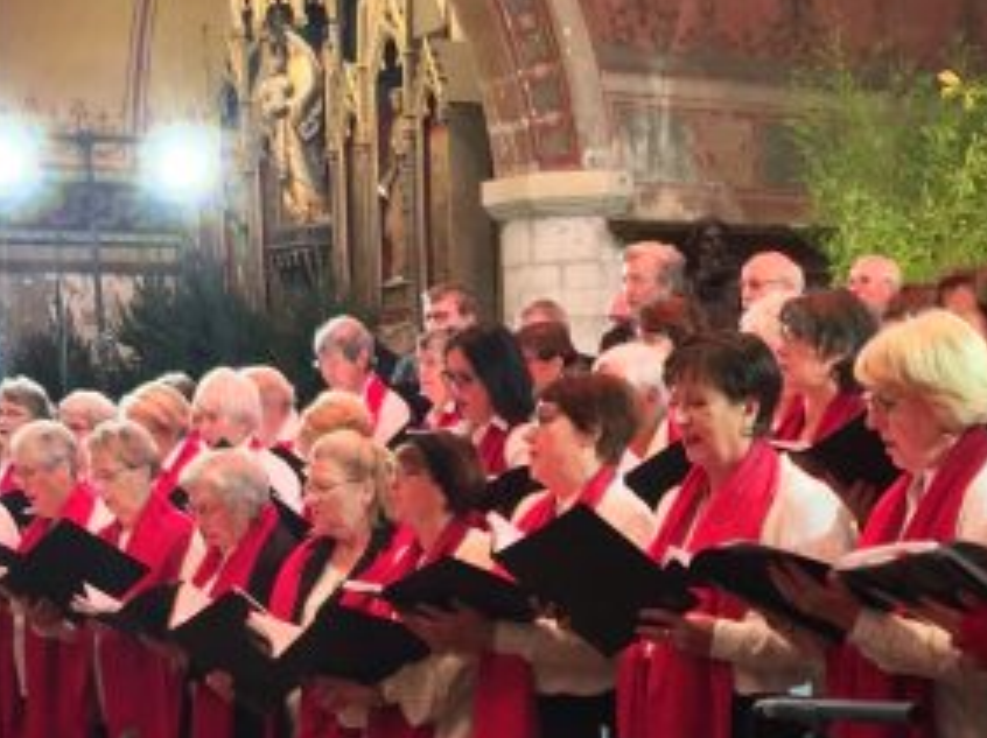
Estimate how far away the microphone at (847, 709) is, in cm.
274.8
